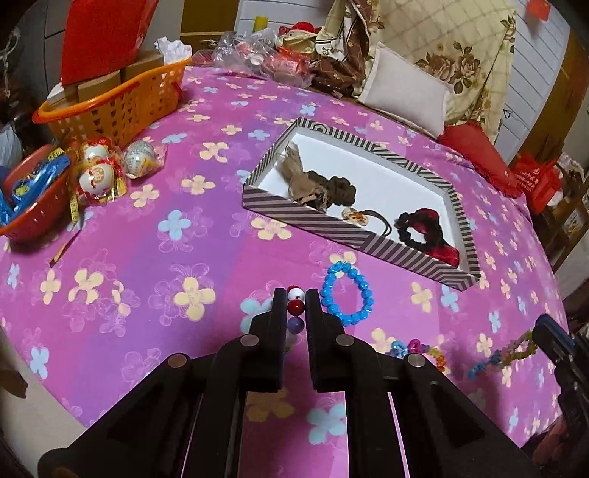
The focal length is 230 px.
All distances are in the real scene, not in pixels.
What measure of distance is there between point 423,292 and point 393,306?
0.054m

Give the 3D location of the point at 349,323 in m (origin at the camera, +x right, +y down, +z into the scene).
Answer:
(0.051, 0.079, 0.205)

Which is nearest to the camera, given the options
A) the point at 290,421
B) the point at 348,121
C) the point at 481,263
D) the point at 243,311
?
the point at 290,421

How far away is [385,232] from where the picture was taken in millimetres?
295

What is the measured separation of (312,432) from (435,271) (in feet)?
0.748

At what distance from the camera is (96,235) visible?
200mm

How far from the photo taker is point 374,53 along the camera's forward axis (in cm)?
75.5

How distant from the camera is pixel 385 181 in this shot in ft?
1.226

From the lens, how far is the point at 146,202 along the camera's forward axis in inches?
9.59

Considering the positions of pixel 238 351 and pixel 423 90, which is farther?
pixel 423 90

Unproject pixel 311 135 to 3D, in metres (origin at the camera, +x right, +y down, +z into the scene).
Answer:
(0.031, -0.192, 0.401)

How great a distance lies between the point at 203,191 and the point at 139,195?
8.8 centimetres

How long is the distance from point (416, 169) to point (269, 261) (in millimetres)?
335

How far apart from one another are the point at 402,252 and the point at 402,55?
1.077m

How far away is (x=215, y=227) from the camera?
24.6cm

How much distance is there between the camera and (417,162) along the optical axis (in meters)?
0.480

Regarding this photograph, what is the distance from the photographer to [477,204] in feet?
1.511

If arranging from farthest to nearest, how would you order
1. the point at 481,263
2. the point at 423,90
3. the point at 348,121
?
the point at 423,90
the point at 348,121
the point at 481,263

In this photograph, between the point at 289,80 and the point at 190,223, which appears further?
the point at 289,80

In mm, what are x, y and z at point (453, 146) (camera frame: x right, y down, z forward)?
(624, -366, 710)

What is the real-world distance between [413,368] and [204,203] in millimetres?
264

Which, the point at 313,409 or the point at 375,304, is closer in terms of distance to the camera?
the point at 313,409

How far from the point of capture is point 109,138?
0.794 ft
